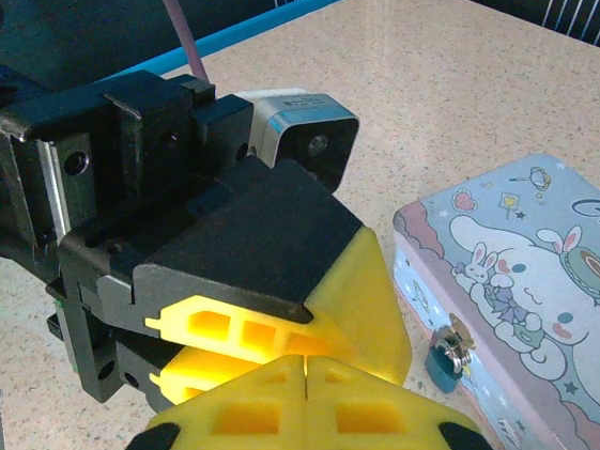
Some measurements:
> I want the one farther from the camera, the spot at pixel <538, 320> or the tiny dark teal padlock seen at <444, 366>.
Looks like the tiny dark teal padlock seen at <444, 366>.
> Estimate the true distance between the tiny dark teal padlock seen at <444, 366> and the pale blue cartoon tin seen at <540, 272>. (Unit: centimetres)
7.9 centimetres
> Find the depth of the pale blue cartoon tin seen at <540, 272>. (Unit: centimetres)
Its depth is about 23.5 centimetres.
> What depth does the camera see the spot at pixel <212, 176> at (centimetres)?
About 12.9 centimetres.
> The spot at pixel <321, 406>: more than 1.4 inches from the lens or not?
yes
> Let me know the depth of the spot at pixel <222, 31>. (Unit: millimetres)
Depth: 664 millimetres.
